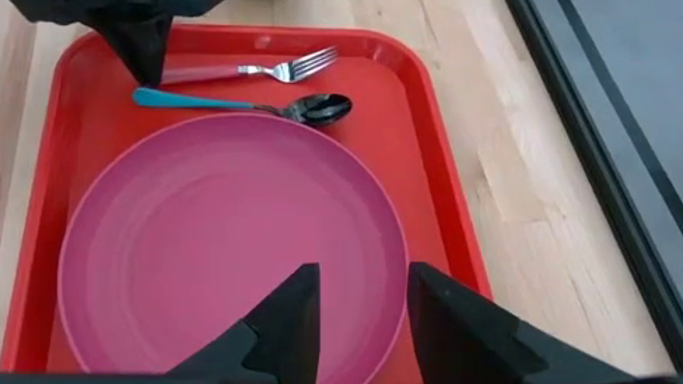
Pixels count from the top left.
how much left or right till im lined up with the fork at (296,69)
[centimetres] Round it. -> Left: 3 centimetres
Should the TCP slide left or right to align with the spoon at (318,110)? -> Left
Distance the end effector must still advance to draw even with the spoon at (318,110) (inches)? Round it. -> About 13 inches
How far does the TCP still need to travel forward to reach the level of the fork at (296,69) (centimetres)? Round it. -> About 37 centimetres
